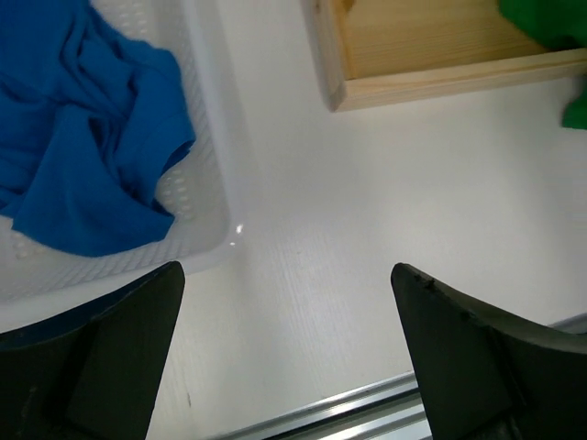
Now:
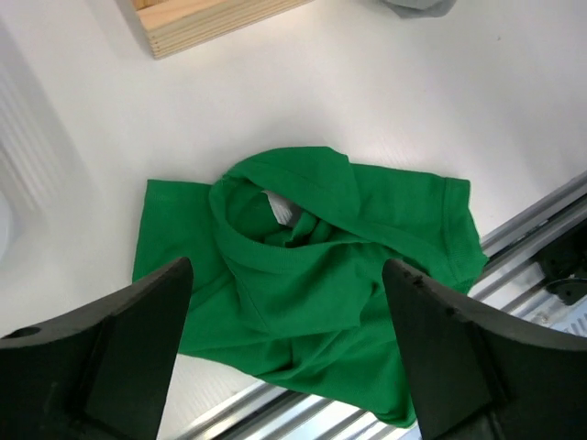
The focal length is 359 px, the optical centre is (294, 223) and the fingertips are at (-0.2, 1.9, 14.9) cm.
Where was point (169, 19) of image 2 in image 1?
[367, 92]
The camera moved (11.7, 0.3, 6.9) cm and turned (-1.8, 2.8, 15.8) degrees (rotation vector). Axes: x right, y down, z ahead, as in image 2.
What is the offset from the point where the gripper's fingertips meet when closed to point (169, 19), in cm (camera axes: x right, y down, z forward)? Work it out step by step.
In image 1: (367, 92)
Lens distortion: small
Without the rotation = (367, 92) rotated by (1.8, -2.8, -15.8) degrees = (310, 67)
Parallax in x = 310 - 169 = 141 px
Pixels from centre = 310 - 294 = 16 px
Depth = (focal length * move right - pixels from centre * move ahead) / parallax = (359 * 11.7 - 16 * 6.9) / 141 = (4200.3 - 110.4) / 141 = 4089.9 / 141 = 29.0 cm
Right of the camera ~ -10.3 cm
Down from the camera ~ -16.7 cm
From the fingertips = (right, down, depth) - fingertips = (-10.3, -16.7, 29.0) - (-0.2, 1.9, 14.9) = (-10.1, -18.6, 14.1) cm
Would the fingertips close on that exact spot? no
